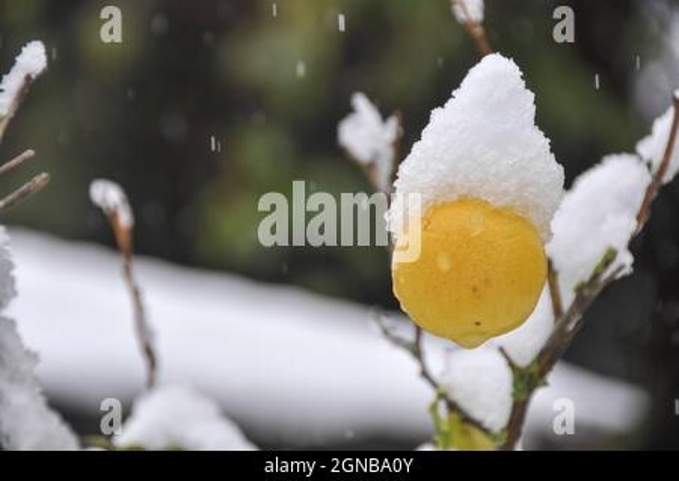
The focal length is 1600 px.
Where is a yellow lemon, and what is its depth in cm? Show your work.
Pixel: (471, 272)
Edges: (405, 311), (537, 232)
Size in pixels = √((537 − 405)² + (311 − 232)²) = 154 px
Actual size ≈ 6.6 cm
Depth = focal length × actual size / size in pixels = 1600 × 6.6 / 154 = 68.6 cm
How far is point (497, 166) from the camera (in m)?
0.69
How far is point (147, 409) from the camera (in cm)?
92.4
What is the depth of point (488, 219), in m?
0.69
